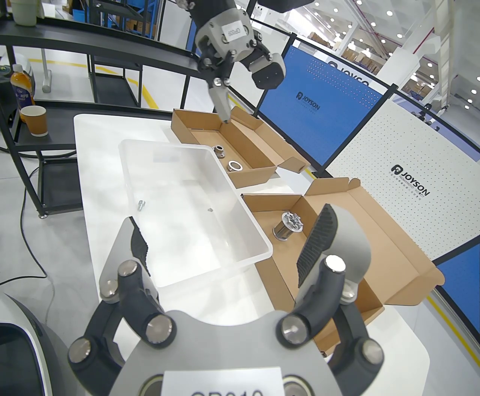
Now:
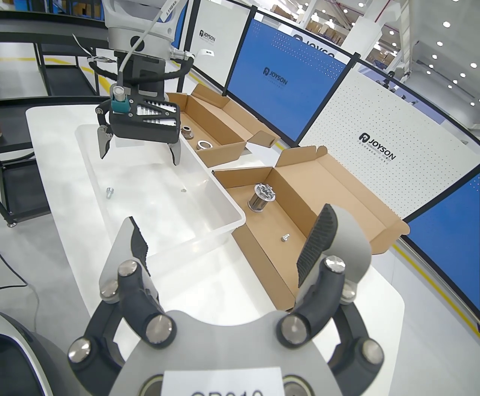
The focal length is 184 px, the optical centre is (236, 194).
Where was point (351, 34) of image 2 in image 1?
[388, 64]
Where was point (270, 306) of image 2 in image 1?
hidden
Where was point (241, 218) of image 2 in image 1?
[268, 250]
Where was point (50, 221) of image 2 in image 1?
[79, 217]
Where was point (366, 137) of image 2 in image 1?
[399, 169]
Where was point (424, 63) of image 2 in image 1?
[462, 97]
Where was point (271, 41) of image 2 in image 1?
[306, 66]
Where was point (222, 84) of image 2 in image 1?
[255, 105]
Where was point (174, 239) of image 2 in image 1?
[196, 260]
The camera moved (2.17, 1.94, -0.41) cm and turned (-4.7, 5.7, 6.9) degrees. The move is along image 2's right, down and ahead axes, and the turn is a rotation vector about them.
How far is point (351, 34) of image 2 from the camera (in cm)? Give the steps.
Match in image 1: (388, 64)
Lens distortion: too large to triangulate
Depth ≈ 370.7 cm
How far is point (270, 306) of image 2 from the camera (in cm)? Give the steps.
Match in image 1: hidden, so can't triangulate
Depth ≈ 31.7 cm
